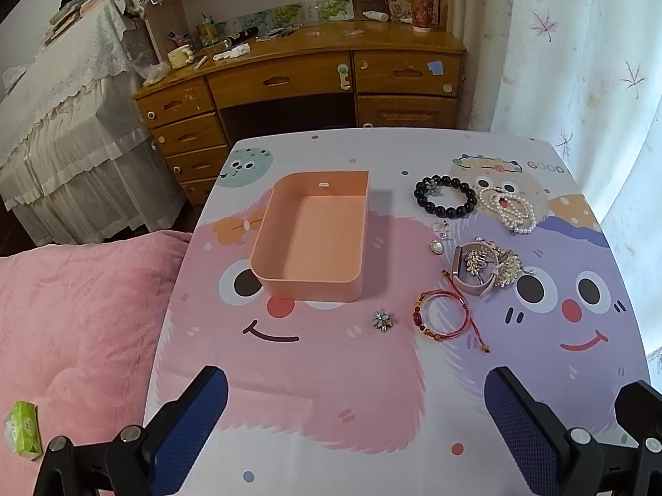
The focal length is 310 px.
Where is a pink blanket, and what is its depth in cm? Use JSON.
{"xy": [93, 346], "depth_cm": 48.5}
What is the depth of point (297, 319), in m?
0.349
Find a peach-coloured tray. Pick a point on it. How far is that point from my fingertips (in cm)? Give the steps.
Where the fingertips would meet: pixel (352, 363), depth ≈ 13.1 cm
Peach-coloured tray: pixel (308, 249), depth ≈ 39.6 cm
Ahead = object depth - fingertip depth = 39.6 - 13.1 = 26.5 cm
Right of the fingertips ≈ -5.7 cm
Down from the fingertips ≈ -7.8 cm
Total distance = sqrt(ahead^2 + right^2 + down^2) = sqrt(26.5^2 + (-5.7)^2 + (-7.8)^2) = 28.2 cm
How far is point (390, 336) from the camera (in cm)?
33.0
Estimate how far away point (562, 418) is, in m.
0.258
